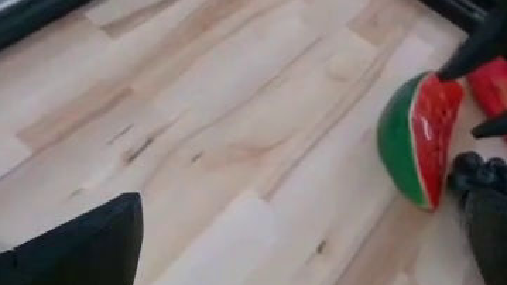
For alignment with the watermelon slice at (417, 122), is a rightward move of the end effector required? Yes.
How far forward, along the gripper's axis, is the watermelon slice at (417, 122) from the tips of the jaws? Around 267 millimetres.
